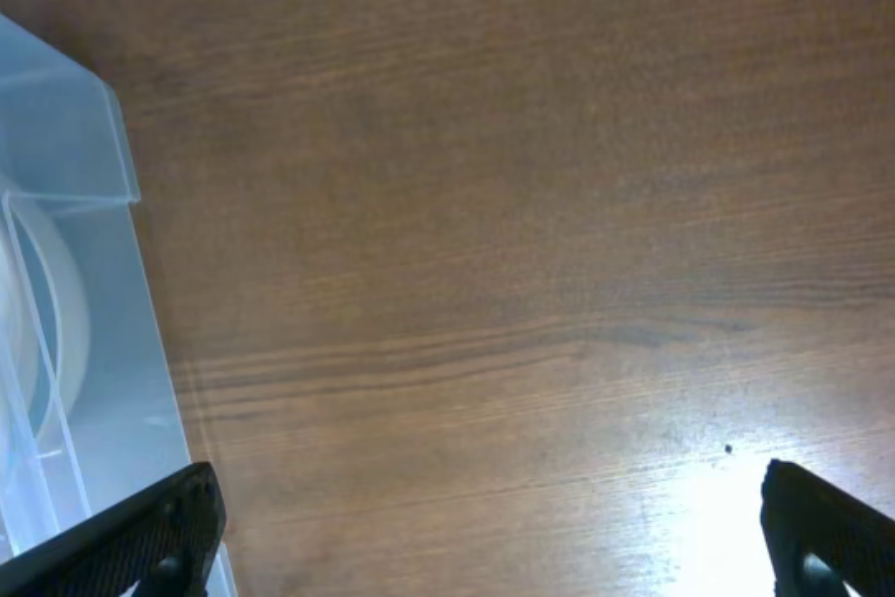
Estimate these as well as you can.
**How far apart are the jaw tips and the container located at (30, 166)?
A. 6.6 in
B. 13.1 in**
B

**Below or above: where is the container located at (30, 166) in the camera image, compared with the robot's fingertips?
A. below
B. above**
B

